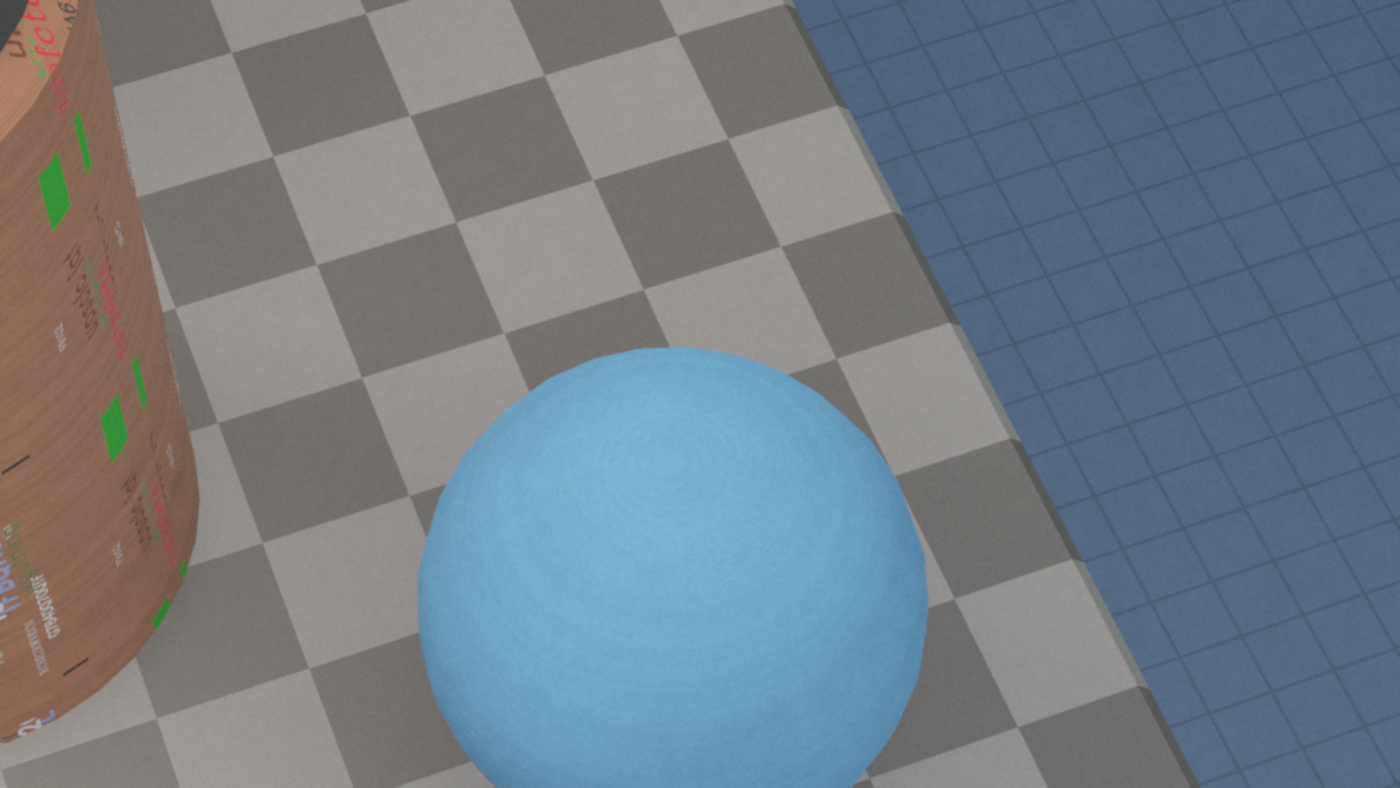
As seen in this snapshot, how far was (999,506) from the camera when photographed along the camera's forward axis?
52.4 centimetres

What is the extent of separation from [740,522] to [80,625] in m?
0.098

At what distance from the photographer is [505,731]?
1.493 feet

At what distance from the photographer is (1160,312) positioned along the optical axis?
1341mm

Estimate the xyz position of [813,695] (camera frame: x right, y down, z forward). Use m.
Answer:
(0.014, 0.037, 0.450)

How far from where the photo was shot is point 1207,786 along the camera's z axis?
1.230 meters

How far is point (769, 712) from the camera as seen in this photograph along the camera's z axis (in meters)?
0.448

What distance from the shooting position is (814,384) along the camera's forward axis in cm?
53.6

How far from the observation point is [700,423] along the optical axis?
1.486 feet

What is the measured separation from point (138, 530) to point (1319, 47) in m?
0.989

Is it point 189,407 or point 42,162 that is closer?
point 42,162

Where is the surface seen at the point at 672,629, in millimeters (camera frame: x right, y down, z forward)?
(-3, 29, 443)

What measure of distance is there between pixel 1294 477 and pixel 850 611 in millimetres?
870

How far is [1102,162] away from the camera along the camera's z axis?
1380 mm

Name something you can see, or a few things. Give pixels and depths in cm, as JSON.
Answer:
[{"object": "ball", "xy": [672, 583], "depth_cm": 44.3}]

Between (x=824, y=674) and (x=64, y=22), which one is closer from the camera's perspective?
(x=64, y=22)

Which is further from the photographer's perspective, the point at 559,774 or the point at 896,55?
the point at 896,55

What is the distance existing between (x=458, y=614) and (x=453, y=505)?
1.5 centimetres
